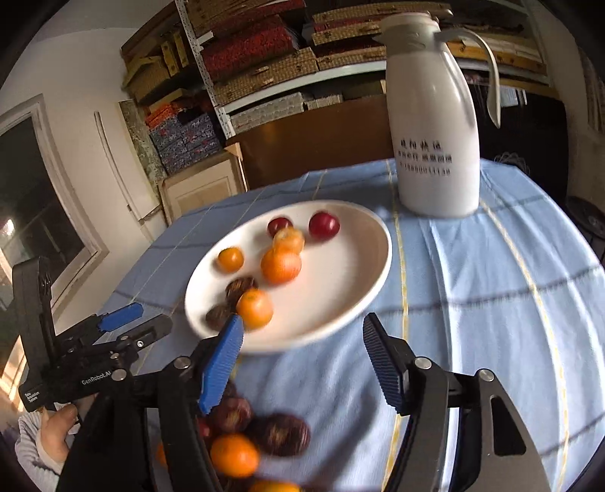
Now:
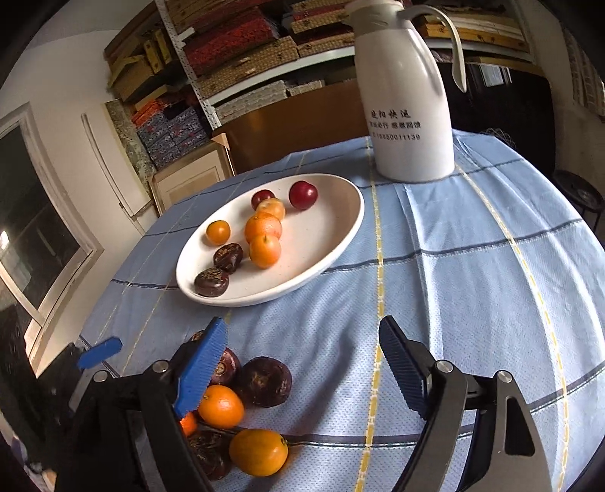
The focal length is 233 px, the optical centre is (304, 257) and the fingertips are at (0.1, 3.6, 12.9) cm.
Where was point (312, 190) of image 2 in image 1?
[334, 222]
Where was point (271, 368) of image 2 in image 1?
[289, 426]
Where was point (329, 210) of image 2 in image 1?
[352, 246]
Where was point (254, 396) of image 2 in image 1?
[271, 450]
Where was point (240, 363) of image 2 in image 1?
[255, 412]
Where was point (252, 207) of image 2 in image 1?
[268, 234]
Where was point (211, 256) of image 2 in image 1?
[223, 287]
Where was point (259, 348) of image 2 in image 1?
[275, 396]
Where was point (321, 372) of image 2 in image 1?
[341, 428]
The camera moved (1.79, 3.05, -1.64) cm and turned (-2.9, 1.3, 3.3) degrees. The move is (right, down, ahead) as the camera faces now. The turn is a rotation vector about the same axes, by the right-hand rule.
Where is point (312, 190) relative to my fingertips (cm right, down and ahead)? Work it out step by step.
Same point in image 1: (334, 222)
Lens distortion: too large to triangulate
Depth by eye ≈ 30.9 cm
Right of the camera ≈ 1.0 cm
Down from the camera ≈ -9.2 cm
Offset = (right, down, depth) − fingertips = (1.0, -9.2, 30.9) − (0.1, 3.6, 12.9) = (0.9, -12.8, 18.0) cm
Is that point where the fingertips would close? no
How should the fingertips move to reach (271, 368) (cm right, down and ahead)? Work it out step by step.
Same point in image 1: (289, 426)
Lens distortion: too large to triangulate
Depth by eye ≈ 15.4 cm
Right of the camera ≈ -2.4 cm
Down from the camera ≈ 8.0 cm
Offset = (right, down, depth) − fingertips = (-2.4, 8.0, 15.4) − (0.1, 3.6, 12.9) = (-2.5, 4.4, 2.5) cm
Is that point where the fingertips would close? no
